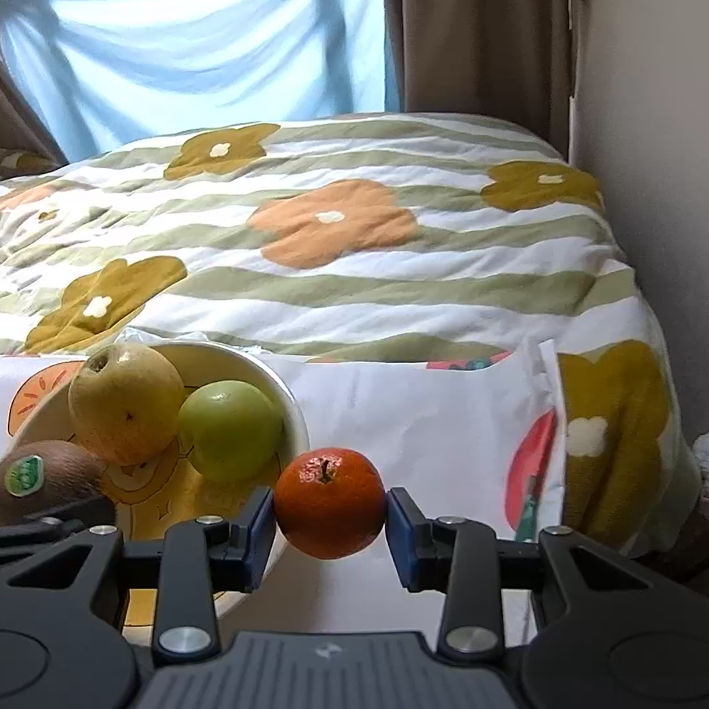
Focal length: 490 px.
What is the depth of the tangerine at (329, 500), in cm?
13.6
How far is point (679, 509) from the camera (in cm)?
49.3
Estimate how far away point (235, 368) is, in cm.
29.3
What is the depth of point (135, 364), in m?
0.260
